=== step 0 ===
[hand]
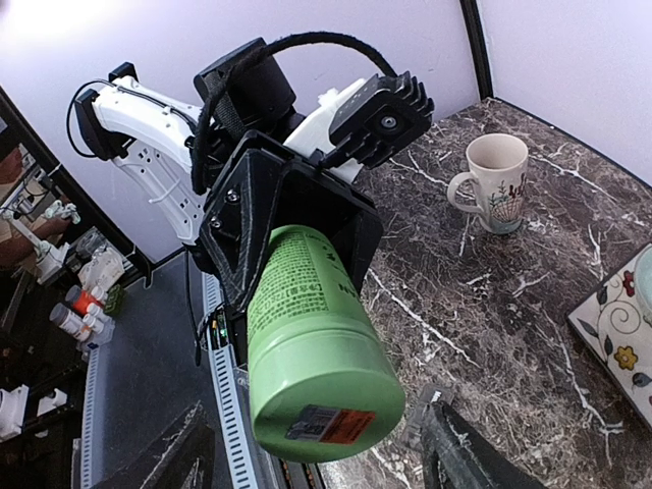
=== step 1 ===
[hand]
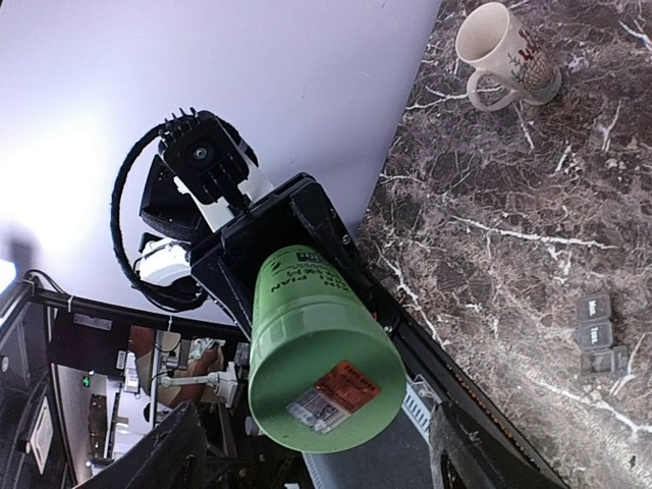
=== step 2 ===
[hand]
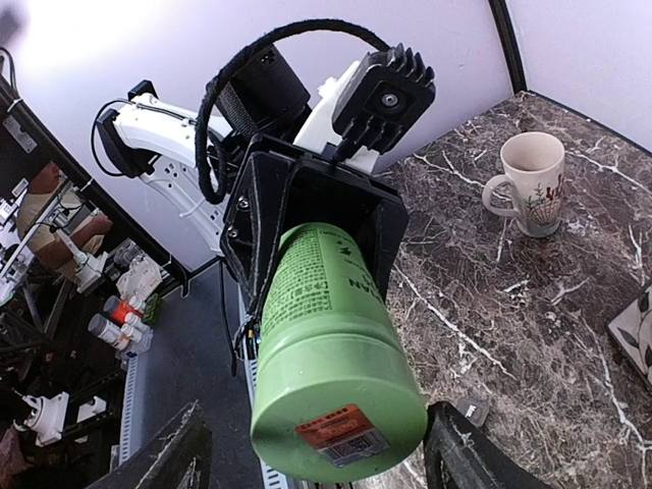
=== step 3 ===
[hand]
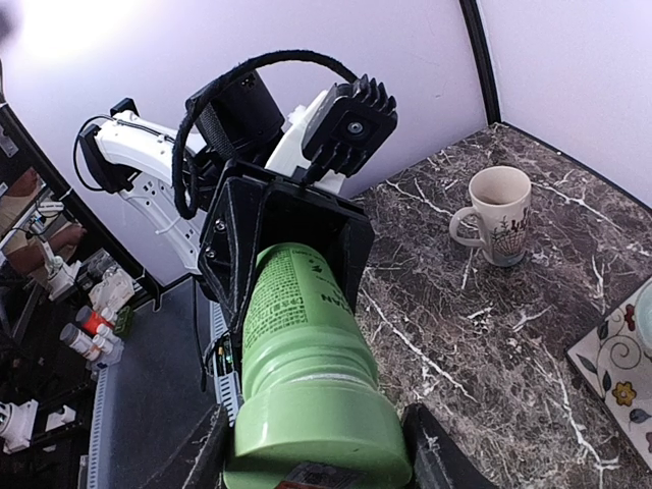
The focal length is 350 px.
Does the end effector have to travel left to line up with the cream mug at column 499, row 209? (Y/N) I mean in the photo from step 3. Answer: N
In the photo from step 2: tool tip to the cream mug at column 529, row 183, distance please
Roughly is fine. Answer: Looks like 43 centimetres.
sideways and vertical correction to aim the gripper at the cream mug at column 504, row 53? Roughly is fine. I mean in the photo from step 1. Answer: Approximately 21 centimetres right and 15 centimetres up.
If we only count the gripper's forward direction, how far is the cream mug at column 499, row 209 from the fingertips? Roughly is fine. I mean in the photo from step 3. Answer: The cream mug at column 499, row 209: 34 centimetres.
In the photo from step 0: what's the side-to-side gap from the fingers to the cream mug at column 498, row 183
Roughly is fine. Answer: Should be 25 centimetres right.
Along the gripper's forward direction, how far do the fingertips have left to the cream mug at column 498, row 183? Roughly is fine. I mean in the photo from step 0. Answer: 37 centimetres.
